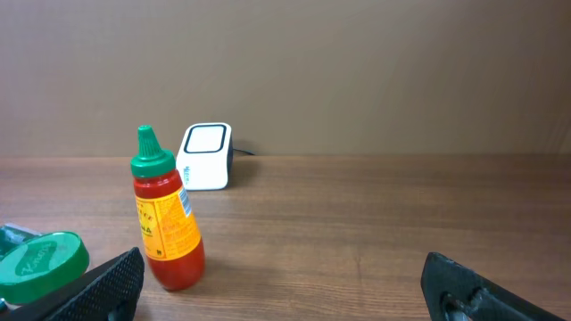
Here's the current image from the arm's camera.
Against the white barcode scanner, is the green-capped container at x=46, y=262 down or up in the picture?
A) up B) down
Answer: B
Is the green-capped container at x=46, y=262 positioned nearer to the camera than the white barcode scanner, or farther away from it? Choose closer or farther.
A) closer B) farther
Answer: A
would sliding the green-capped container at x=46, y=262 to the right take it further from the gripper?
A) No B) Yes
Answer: A
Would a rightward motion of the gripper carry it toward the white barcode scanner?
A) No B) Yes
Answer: A
